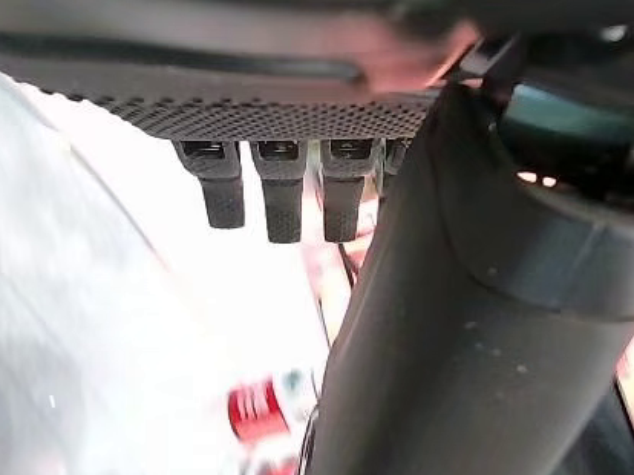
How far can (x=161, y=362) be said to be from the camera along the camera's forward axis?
0.423 metres

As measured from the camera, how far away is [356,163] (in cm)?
14.3

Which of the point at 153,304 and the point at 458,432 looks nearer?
the point at 458,432

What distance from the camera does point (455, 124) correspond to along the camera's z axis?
5.4 centimetres

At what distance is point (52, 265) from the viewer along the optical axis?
1.097ft

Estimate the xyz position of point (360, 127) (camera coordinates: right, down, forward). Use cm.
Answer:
(0.9, -2.2, 9.7)

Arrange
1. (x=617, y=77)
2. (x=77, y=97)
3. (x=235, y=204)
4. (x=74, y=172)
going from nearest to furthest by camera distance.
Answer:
1. (x=617, y=77)
2. (x=77, y=97)
3. (x=235, y=204)
4. (x=74, y=172)

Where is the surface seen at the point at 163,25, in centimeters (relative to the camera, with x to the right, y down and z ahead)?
(-1.7, -2.3, 5.1)

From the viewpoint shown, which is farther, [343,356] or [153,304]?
[153,304]

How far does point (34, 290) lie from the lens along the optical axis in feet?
1.020

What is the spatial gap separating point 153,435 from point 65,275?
0.502ft

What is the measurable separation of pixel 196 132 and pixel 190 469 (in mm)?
398

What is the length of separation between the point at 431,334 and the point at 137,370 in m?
0.385

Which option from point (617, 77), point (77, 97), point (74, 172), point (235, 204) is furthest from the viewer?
point (74, 172)

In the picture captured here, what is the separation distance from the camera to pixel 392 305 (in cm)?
6.1

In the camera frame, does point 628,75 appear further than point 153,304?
No

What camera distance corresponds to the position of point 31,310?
30.4 cm

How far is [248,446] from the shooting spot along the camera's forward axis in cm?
50.2

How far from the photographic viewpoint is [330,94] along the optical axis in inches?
2.66

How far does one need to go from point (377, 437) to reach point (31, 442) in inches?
11.39

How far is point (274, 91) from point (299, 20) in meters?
0.019

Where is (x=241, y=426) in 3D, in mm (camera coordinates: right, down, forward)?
(-75, 187, 440)

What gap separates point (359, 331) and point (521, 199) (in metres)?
0.032
